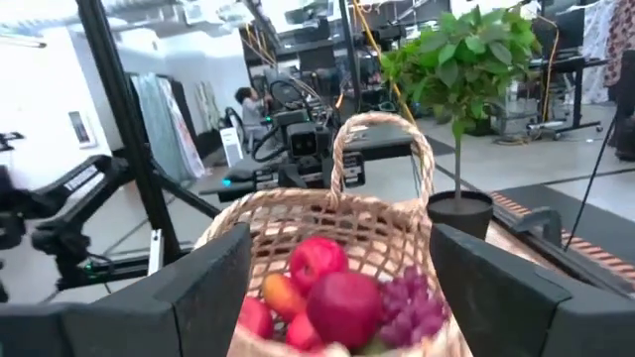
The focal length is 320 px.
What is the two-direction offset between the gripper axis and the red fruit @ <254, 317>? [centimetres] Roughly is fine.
left: 9 centimetres and down: 26 centimetres
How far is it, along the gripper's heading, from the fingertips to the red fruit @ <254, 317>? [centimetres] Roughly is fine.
about 23 centimetres
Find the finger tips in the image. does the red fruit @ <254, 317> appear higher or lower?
lower
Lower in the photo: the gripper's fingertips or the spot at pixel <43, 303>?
the spot at pixel <43, 303>
